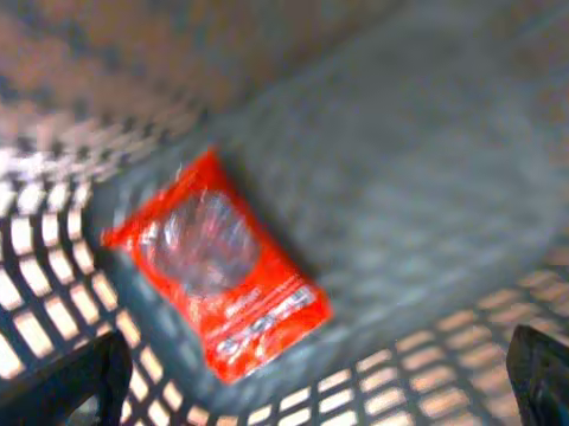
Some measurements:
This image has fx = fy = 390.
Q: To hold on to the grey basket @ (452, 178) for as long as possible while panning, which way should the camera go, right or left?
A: Right.
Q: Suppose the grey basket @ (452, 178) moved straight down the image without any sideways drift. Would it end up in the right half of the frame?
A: Yes.
